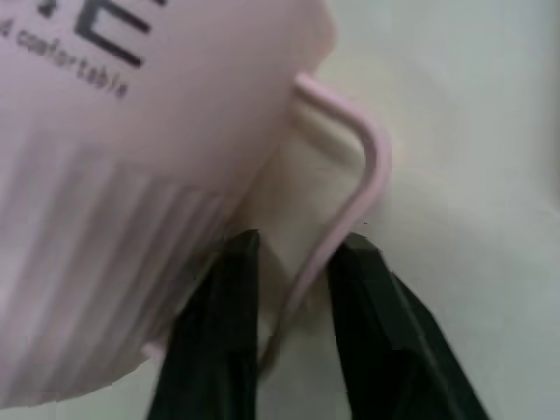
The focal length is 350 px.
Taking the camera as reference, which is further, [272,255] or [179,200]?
[272,255]

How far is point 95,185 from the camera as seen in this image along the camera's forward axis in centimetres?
5.6

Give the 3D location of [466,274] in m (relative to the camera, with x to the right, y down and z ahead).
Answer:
(0.050, 0.017, 0.090)

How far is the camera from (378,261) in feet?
0.240

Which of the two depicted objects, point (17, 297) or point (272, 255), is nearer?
point (17, 297)

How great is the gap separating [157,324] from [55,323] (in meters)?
0.021

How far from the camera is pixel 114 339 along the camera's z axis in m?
0.070

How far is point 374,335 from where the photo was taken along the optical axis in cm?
6.2

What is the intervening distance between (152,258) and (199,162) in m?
0.021

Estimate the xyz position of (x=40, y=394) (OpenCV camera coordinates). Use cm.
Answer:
(-4.6, 3.7, 6.7)

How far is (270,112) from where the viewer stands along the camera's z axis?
6.8 cm

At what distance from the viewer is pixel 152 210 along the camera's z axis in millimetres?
61

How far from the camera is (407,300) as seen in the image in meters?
0.067

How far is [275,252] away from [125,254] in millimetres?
43

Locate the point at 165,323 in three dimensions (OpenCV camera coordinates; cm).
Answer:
(-2.5, 2.6, 7.8)

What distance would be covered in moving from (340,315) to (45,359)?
0.058 m

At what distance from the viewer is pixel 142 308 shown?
7.1cm

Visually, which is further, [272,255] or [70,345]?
[272,255]

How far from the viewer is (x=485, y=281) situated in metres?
0.088

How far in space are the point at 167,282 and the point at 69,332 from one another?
0.77 inches
